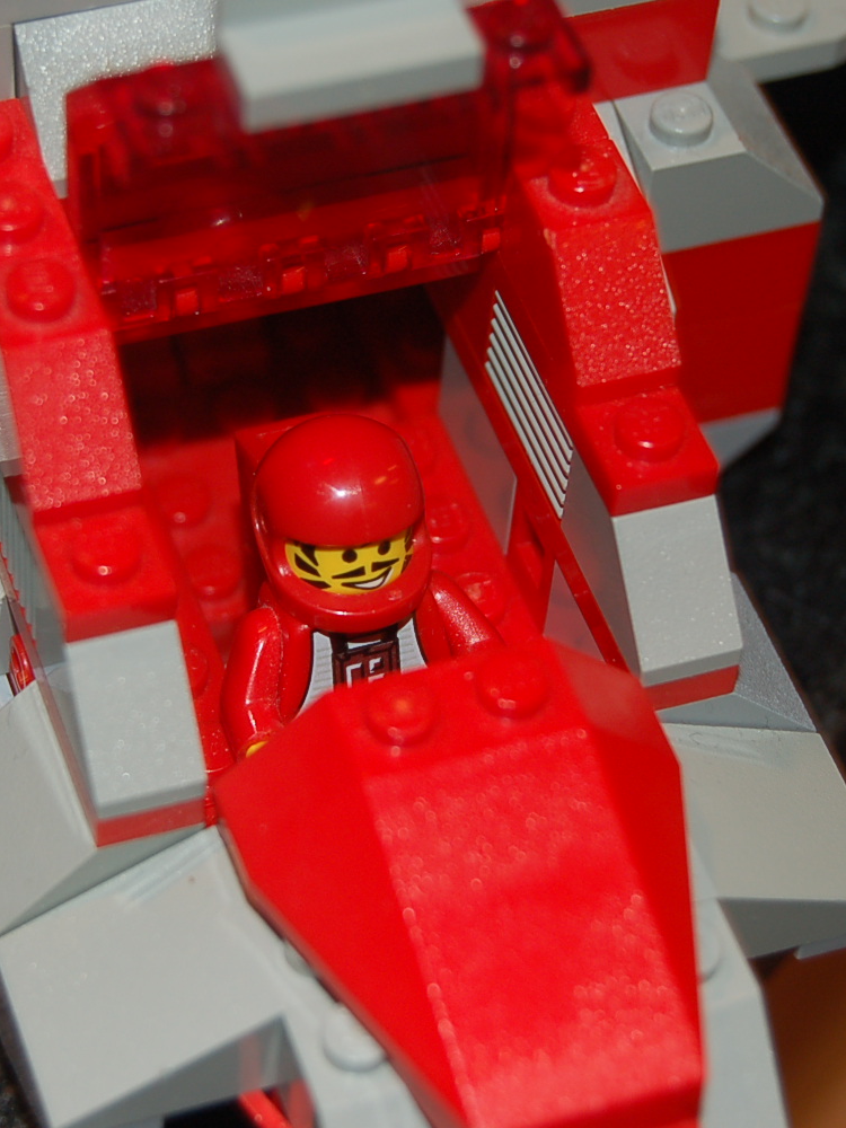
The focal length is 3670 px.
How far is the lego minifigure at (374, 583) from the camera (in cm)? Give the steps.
Edge pixels: (230, 748), (495, 627)
Actual size ≈ 2.2 cm
Size in the image = √((495 - 230)² + (748 - 627)²) = 291 px
Distance from the camera = focal length · actual size / size in the image = 3670 · 2.2 / 291 = 27.7 cm
